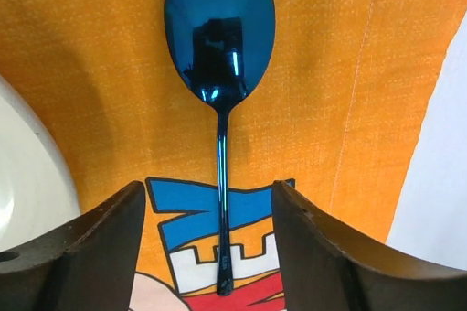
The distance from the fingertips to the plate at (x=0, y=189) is 8.7 cm.
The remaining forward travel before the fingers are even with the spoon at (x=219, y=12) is 3.3 cm.
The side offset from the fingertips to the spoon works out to 0.5 cm to the right.
